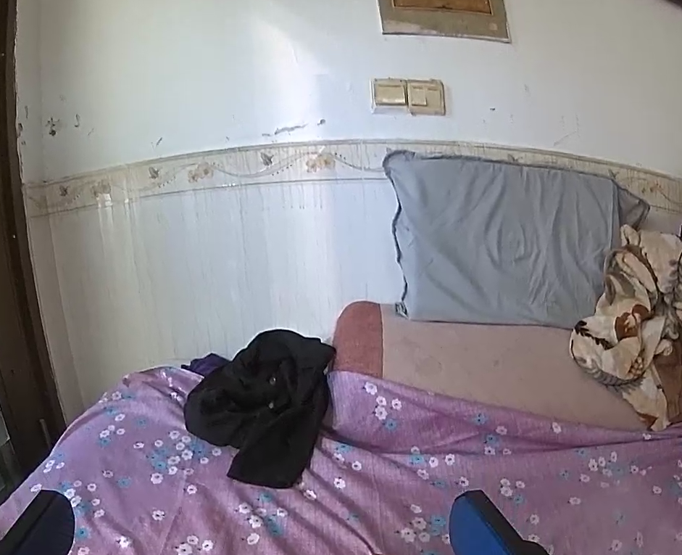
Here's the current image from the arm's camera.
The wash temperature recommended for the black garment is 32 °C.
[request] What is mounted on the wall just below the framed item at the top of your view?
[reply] A pair of light switches
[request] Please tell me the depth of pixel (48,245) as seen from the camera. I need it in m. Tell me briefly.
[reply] Depth: 1.106 m.
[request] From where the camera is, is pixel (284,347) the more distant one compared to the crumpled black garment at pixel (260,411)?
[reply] yes
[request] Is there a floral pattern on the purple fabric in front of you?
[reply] Yes, the purple fabric has a floral pattern.
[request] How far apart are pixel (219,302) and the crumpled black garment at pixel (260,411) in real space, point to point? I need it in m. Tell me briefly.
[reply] Somewhere around 0.443 m.
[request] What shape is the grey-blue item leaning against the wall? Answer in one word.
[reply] Rectangular
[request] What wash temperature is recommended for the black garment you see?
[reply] 32 °C
